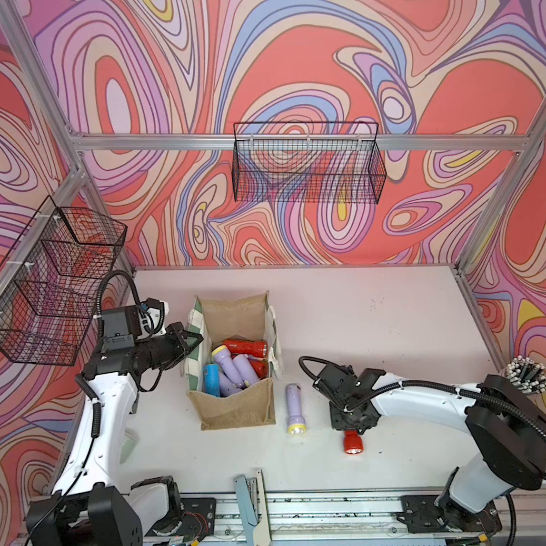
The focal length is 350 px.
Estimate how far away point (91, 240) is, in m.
1.008
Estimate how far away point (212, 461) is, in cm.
128.0
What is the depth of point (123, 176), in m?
0.989
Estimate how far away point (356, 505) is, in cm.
77.2
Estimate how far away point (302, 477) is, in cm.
80.4
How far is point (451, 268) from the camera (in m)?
1.243
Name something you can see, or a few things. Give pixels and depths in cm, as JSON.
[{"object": "long purple flashlight", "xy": [240, 366], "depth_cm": 88.6}, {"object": "burlap tote bag", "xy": [232, 373], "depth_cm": 89.7}, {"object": "blue flashlight", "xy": [211, 377], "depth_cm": 85.6}, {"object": "blue beige stapler tool", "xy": [252, 491], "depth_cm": 76.2}]
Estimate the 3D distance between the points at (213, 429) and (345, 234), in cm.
72.8
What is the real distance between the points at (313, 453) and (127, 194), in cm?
88.7
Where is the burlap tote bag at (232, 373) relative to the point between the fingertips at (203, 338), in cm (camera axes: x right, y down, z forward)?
5.1, 10.1, 10.2
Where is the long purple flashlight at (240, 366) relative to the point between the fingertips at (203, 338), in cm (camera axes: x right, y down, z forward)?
7.3, 8.0, 9.2
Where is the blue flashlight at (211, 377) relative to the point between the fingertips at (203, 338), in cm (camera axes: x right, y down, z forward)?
0.6, 10.1, 6.1
